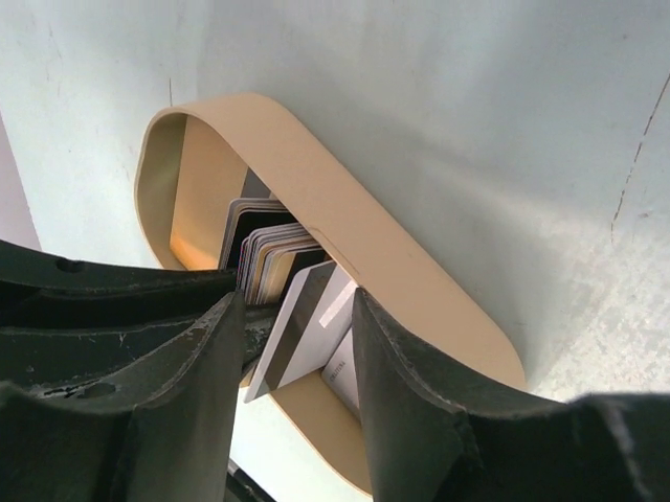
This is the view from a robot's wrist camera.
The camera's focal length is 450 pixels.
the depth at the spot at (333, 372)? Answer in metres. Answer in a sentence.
Measured from the camera, the spot at (333, 372) is 0.225 m away.

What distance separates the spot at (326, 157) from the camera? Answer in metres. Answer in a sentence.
From the viewpoint of this photo, the spot at (326, 157) is 0.177 m away.

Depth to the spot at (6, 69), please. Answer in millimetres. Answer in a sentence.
The spot at (6, 69) has a depth from the camera of 337 mm.

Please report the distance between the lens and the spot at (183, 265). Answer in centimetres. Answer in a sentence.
From the lens, the spot at (183, 265) is about 22.6 cm away.

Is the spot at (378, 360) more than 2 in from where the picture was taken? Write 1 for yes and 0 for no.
1

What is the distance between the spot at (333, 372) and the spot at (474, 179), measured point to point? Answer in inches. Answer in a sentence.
The estimated distance from the spot at (474, 179) to the spot at (333, 372) is 4.7 in.

